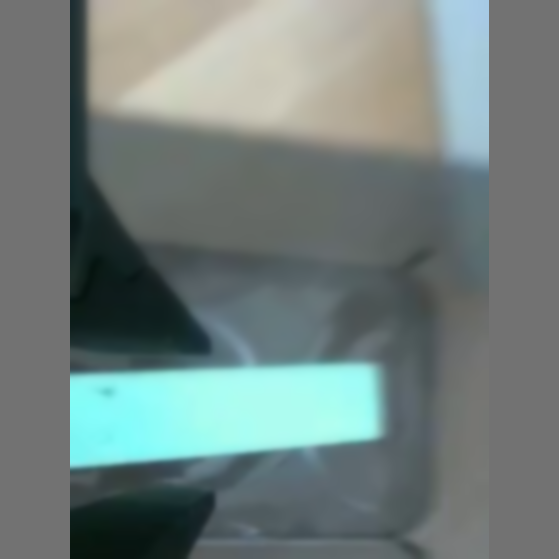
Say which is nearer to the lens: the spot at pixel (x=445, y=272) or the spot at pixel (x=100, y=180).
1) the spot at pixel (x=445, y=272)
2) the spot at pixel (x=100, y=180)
2
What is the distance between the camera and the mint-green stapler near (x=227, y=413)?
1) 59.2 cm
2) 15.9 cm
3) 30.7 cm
2
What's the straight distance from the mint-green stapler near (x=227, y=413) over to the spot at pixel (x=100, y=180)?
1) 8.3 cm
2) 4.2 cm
1
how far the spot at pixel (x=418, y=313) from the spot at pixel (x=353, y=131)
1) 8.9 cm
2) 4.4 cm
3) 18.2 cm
1
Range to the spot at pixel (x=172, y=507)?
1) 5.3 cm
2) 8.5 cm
2
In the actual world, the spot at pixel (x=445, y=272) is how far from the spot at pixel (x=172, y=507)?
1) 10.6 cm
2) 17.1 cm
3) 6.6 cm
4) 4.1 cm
2
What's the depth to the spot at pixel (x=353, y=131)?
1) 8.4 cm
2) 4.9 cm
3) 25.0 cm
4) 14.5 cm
3
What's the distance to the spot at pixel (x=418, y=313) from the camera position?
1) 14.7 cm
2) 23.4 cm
2
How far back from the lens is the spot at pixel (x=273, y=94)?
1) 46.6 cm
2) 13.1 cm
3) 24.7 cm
3
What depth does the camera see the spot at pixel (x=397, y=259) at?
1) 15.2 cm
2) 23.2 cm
2
